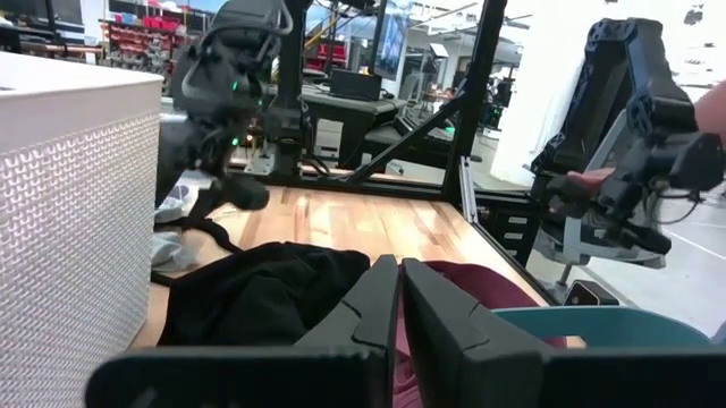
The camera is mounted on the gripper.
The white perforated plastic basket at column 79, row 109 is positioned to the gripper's left.
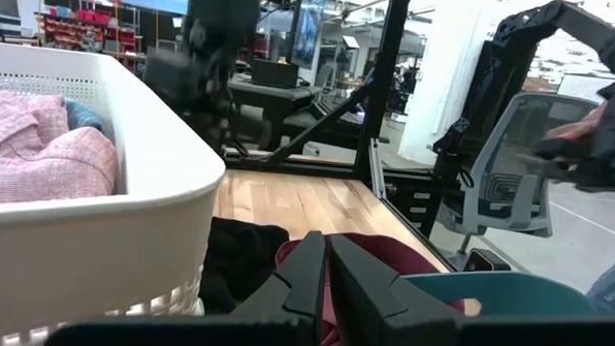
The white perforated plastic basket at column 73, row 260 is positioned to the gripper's left.
